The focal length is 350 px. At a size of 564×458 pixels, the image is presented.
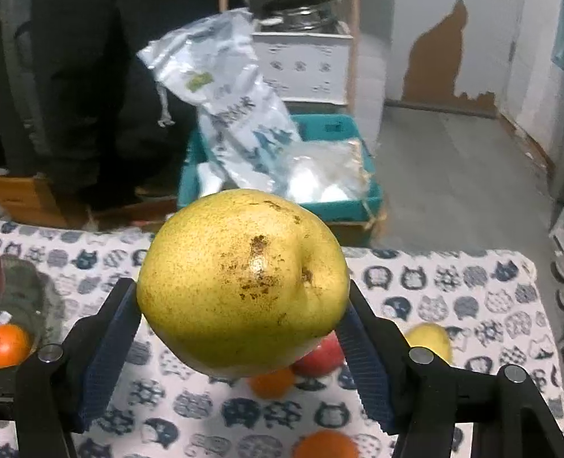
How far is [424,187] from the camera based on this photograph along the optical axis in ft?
3.86

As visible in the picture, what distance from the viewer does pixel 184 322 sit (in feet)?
0.28

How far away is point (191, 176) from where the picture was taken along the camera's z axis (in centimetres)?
64.5

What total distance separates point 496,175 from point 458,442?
1.25 m

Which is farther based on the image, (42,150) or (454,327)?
(42,150)

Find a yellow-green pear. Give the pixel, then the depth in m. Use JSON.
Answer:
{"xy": [244, 281], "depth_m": 0.082}

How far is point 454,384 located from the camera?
71 millimetres

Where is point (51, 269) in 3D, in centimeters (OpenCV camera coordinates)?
(-34.2, 6.9, 44.3)

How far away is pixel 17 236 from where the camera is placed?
0.47m

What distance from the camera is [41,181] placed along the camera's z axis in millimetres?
802

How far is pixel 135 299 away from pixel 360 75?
3.690 ft

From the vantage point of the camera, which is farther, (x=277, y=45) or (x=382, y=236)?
(x=382, y=236)

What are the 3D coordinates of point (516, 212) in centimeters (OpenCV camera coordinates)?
(88.4, -4.0, 109.4)

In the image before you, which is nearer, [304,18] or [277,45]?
[277,45]

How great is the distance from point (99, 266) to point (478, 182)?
4.270 feet

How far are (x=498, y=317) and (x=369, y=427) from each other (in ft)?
0.74

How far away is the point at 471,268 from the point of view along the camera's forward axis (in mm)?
444

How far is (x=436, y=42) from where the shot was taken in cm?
135.1
